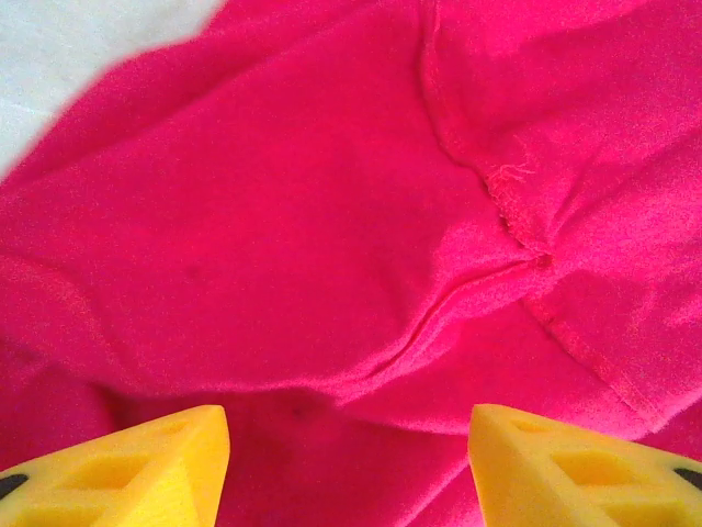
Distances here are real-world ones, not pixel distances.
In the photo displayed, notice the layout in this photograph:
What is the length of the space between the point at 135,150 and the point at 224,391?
84mm

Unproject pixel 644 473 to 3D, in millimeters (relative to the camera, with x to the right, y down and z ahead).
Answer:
(44, 30, 62)

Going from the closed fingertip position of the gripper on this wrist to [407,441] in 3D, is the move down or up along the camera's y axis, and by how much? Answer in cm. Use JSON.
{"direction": "down", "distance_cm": 2.8}

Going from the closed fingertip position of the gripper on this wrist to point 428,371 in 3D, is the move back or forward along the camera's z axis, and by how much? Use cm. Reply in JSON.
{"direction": "forward", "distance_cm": 6.2}

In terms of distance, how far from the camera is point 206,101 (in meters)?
0.140

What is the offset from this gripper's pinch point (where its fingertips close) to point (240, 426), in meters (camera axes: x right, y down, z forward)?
(-0.037, 0.021, 0.057)

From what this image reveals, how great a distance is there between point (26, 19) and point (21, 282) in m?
0.084

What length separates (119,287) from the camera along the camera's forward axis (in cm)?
14.0

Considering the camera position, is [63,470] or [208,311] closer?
[63,470]

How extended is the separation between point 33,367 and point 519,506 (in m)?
0.152

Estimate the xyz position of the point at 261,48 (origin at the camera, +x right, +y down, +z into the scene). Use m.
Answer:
(-0.027, -0.071, 0.141)

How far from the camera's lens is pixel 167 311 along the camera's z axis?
14.2 centimetres

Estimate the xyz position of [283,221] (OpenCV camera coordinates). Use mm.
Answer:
(-21, -15, 147)

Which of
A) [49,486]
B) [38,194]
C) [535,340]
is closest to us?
[49,486]

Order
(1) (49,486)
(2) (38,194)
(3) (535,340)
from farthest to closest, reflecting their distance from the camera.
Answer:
(3) (535,340) > (2) (38,194) > (1) (49,486)

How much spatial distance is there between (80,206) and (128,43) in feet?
0.192

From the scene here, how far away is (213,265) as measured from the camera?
14.3 centimetres

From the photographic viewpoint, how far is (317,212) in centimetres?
14.8

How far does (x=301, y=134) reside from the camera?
14.5 cm

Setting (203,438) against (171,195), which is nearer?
(203,438)

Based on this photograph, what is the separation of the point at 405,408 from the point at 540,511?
0.297ft

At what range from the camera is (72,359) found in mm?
139

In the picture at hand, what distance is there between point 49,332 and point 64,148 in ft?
0.196

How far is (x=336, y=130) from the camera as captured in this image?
0.478 ft

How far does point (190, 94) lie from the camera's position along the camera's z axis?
0.141 metres

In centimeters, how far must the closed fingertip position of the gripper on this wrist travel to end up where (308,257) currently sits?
6.8
